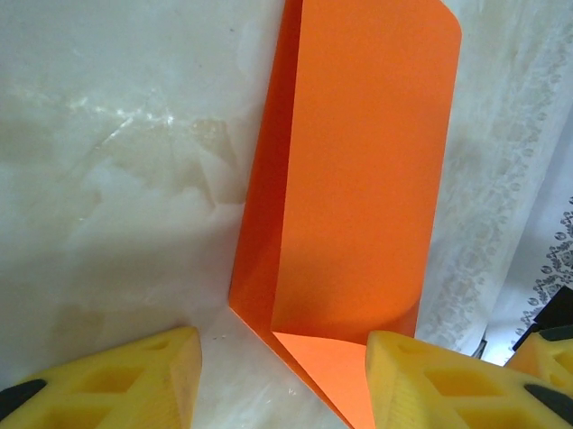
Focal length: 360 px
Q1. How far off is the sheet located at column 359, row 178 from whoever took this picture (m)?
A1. Estimated at 0.10 meters.

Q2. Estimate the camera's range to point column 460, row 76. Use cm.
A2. About 17 centimeters.

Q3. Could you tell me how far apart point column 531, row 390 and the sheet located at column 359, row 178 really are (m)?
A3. Best guess: 0.06 meters.

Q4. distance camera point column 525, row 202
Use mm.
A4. Close to 473 millimeters.

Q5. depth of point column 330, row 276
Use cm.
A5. It's about 10 centimeters away.

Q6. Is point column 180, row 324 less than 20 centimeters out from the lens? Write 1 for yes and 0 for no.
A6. 1

